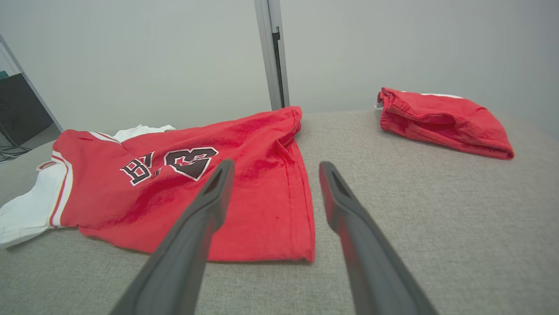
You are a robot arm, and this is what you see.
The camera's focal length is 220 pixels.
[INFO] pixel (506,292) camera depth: 5.6 inches.
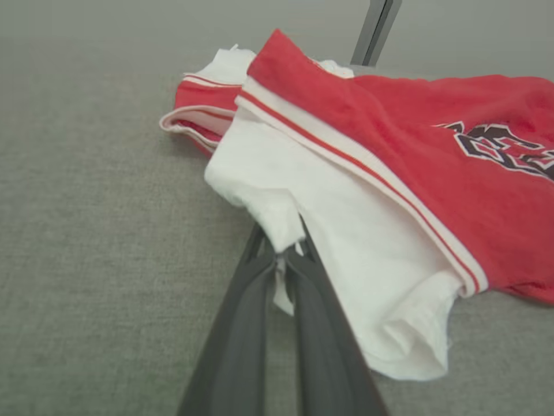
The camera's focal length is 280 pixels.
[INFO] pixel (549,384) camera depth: 4.8 inches.
